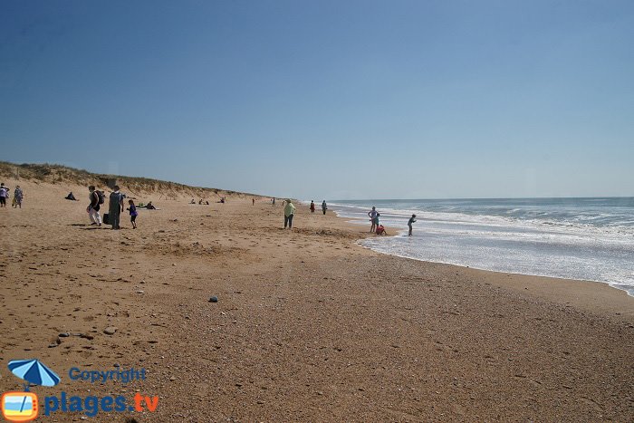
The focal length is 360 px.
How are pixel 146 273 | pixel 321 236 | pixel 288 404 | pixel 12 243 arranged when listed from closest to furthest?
pixel 288 404 → pixel 146 273 → pixel 12 243 → pixel 321 236

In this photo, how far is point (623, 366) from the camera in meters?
4.45

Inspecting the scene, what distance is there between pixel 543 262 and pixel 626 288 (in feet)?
11.5

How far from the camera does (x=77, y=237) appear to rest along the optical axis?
450 inches

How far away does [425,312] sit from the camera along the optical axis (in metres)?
6.25

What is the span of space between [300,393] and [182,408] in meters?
1.12

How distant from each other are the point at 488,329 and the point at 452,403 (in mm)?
2355

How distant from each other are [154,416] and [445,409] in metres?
2.70

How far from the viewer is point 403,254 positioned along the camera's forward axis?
13.4m

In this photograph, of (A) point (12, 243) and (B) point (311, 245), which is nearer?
(A) point (12, 243)

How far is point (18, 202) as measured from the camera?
67.4 feet

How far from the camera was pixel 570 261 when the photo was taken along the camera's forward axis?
12.5 meters

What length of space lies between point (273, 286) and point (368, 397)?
422cm

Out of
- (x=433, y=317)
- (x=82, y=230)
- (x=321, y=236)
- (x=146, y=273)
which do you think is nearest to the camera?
(x=433, y=317)

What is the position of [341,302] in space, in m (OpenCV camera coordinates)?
(0.45, 1.70, 6.61)

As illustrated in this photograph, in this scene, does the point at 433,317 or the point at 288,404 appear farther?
the point at 433,317

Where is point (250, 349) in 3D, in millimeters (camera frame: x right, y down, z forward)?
(-844, 1745, 4500)

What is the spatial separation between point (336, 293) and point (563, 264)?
30.0 feet

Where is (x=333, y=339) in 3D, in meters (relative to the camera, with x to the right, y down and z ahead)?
(0.23, 1.78, 4.94)

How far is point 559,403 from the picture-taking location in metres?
3.62

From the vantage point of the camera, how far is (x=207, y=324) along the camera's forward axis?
521cm

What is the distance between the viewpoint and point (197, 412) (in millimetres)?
3158

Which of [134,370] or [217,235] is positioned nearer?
[134,370]
